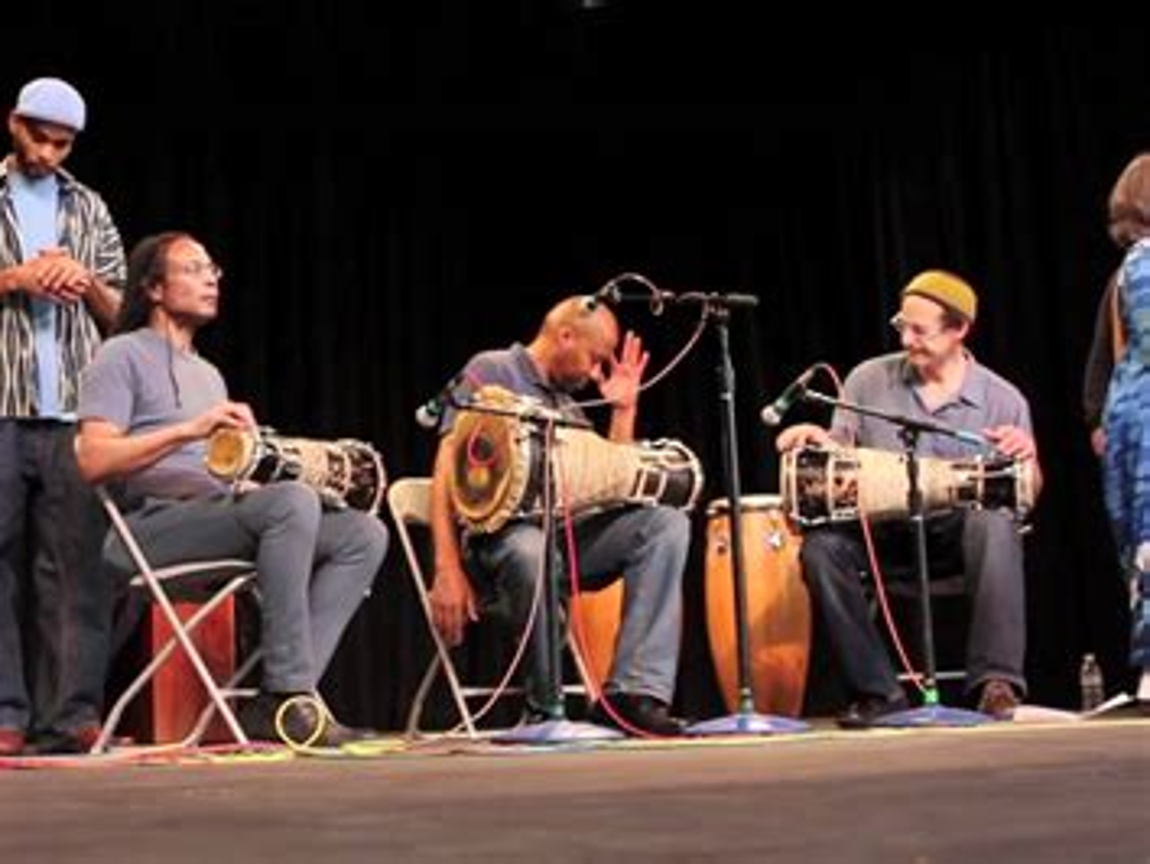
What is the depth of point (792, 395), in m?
4.164
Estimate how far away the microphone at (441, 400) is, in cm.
398.2
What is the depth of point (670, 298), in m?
3.918
